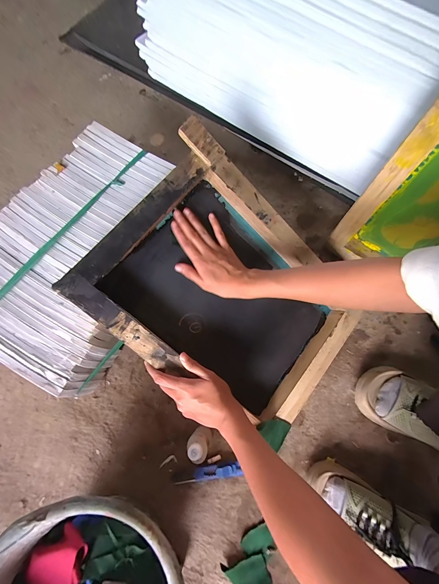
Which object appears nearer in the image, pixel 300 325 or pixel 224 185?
pixel 224 185

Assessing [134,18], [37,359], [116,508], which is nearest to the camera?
[116,508]

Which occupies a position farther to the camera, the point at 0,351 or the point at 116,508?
the point at 0,351

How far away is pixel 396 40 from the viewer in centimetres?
34.6

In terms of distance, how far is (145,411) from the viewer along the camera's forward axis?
1.586 feet

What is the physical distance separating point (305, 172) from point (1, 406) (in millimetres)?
777

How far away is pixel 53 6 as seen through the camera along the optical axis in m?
0.788

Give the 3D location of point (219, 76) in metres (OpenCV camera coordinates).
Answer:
(0.000, -0.439, 0.536)

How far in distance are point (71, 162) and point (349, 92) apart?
48.6 centimetres

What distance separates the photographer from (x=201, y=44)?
1.665 ft

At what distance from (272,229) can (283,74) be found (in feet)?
0.902

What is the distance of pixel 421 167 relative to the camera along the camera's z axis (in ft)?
1.271

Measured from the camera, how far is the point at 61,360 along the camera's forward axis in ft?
1.246

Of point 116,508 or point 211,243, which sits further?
point 211,243

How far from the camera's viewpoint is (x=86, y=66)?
0.721 meters

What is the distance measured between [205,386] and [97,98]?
0.781 metres

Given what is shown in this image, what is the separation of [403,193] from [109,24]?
2.502 feet

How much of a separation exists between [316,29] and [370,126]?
16.7 cm

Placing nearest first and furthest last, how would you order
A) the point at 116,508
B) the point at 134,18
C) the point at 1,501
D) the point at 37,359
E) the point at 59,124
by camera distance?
the point at 116,508
the point at 37,359
the point at 1,501
the point at 134,18
the point at 59,124

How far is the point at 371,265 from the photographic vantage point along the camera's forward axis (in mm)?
318

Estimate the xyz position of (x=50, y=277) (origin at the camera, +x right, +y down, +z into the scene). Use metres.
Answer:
(-0.262, -0.022, 0.409)

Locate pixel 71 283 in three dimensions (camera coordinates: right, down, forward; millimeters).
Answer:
(-194, -11, 345)

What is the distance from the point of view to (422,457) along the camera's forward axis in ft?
1.514
